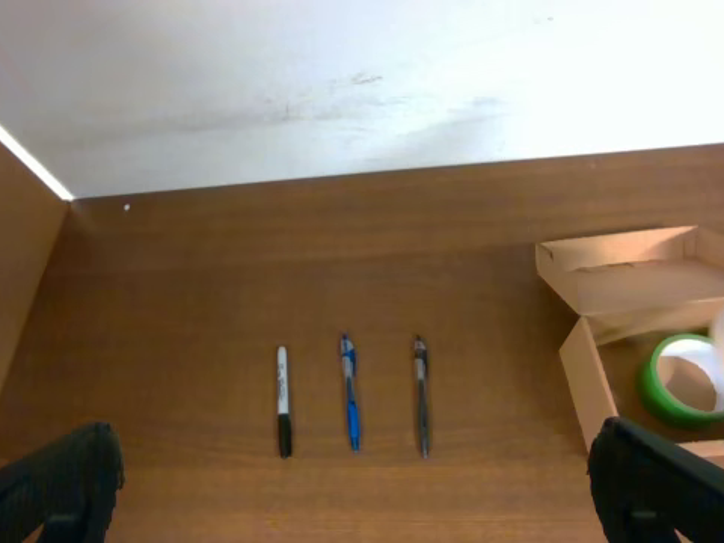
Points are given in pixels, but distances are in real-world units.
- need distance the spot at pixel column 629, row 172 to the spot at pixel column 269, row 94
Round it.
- Somewhere around 52 cm.
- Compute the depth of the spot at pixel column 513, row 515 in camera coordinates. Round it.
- Maybe 51 cm.
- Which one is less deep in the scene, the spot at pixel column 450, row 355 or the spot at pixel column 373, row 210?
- the spot at pixel column 450, row 355
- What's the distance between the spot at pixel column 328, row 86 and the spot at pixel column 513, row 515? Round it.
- approx 54 cm
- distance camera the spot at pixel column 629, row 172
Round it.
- It's 70 cm away.
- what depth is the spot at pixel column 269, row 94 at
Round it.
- Looks like 63 cm.
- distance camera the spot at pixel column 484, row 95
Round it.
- Maybe 63 cm.
